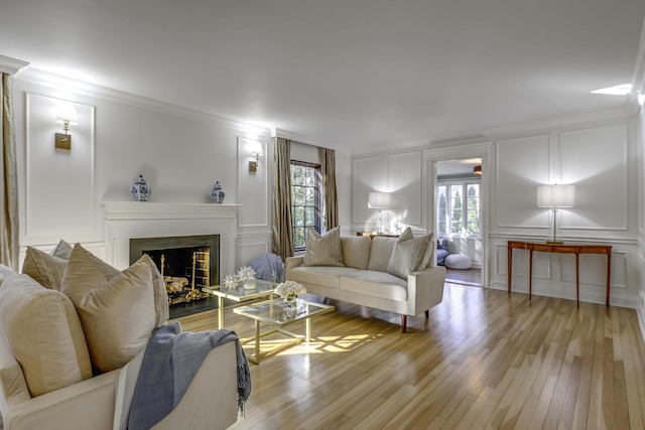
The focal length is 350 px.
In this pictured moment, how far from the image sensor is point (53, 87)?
3381 millimetres

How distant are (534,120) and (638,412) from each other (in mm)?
3907

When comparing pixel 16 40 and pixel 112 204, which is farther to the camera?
pixel 112 204

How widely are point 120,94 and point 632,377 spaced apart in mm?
5277

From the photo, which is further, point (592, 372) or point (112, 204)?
point (112, 204)

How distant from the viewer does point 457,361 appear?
9.17 ft

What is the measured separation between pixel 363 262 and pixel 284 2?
310 centimetres

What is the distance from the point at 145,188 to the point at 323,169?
10.8 ft

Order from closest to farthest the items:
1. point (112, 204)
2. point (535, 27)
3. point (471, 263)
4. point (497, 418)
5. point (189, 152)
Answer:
point (497, 418)
point (535, 27)
point (112, 204)
point (189, 152)
point (471, 263)

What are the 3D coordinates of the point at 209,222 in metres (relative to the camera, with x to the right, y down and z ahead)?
(-1.49, 0.09, 4.55)

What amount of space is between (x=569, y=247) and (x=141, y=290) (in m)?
4.94

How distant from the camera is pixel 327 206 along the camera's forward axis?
6.52m

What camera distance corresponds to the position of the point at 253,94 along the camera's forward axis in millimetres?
3877

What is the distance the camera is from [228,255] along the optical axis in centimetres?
479

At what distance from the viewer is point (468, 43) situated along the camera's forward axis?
8.82 feet

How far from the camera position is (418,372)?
2.60m

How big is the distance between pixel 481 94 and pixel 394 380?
10.1ft

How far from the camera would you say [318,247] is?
15.0 ft

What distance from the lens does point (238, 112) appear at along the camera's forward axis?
181 inches

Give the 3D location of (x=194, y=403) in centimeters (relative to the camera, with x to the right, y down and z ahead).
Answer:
(-52, 77, 141)

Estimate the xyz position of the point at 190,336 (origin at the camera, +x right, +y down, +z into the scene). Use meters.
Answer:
(-0.57, 0.53, 1.50)

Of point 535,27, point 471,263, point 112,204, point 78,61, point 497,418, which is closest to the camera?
point 497,418

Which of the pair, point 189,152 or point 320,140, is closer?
point 189,152
